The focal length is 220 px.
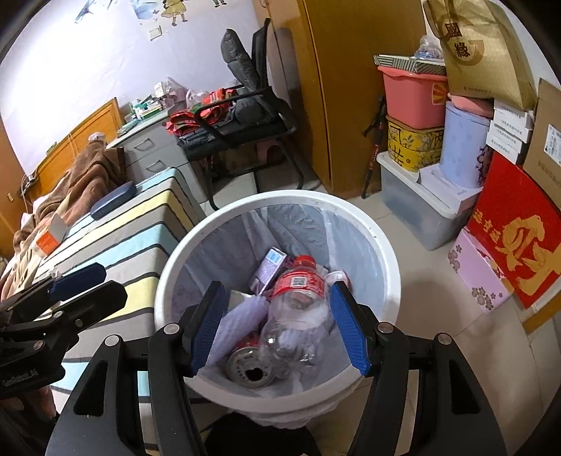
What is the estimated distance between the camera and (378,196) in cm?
93.8

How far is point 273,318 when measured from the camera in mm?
188

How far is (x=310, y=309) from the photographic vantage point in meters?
0.177

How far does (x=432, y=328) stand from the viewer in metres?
0.502

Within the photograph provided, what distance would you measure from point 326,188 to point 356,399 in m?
0.879

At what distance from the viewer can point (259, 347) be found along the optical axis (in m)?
0.183

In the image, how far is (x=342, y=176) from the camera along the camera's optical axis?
2.861 feet

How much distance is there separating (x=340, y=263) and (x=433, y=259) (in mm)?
659

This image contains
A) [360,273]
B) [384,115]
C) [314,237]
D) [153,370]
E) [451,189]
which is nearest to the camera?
[153,370]

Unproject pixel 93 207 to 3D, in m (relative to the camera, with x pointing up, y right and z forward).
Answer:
(0.063, -0.452, 0.391)

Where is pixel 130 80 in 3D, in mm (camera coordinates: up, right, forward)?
(1008, -961, 912)

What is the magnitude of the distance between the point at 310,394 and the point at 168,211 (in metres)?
0.338

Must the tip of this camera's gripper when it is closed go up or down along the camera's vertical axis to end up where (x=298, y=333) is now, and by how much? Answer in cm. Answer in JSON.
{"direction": "down", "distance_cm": 4.5}

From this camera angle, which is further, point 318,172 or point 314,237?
point 318,172

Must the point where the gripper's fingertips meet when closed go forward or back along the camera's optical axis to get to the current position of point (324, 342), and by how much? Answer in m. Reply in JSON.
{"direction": "forward", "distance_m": 0.027}

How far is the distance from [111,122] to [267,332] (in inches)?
61.80

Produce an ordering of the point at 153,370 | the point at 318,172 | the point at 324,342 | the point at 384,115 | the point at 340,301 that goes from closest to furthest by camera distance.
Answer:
the point at 153,370 → the point at 340,301 → the point at 324,342 → the point at 384,115 → the point at 318,172

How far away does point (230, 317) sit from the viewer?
8.40 inches

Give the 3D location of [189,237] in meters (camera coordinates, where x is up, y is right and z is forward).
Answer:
(-0.006, -0.104, 0.246)

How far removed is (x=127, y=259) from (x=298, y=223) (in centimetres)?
25.7

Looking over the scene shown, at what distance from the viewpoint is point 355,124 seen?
0.706m

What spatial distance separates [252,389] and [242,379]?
0.84 inches

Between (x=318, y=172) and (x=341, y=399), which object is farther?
(x=318, y=172)

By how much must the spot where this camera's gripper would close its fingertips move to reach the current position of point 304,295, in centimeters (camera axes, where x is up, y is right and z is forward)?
(-2.1, 2.5, 5.9)

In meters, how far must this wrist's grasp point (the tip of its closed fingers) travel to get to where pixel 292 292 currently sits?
0.070

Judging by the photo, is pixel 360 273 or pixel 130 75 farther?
pixel 130 75

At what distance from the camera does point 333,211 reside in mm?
237
